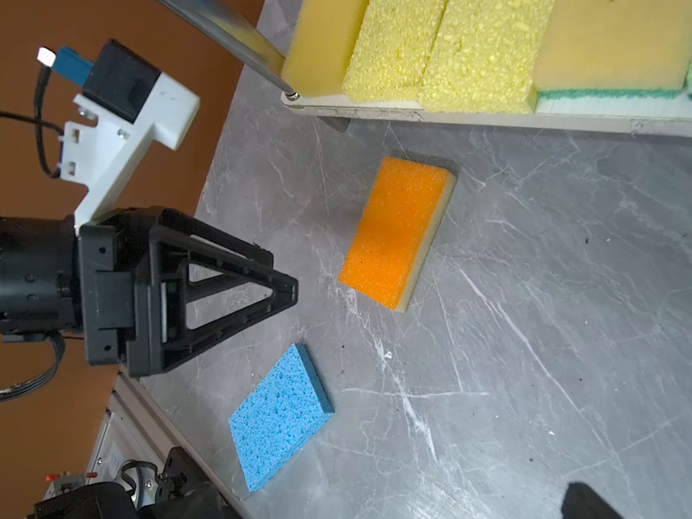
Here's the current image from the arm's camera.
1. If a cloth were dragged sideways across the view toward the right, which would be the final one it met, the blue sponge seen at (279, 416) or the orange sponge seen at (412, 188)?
the orange sponge
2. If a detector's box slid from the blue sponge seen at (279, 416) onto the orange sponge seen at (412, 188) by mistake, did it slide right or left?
right
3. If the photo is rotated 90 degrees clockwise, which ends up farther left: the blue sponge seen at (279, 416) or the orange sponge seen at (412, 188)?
the blue sponge
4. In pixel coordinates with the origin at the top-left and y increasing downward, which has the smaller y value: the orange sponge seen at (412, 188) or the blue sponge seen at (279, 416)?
the orange sponge
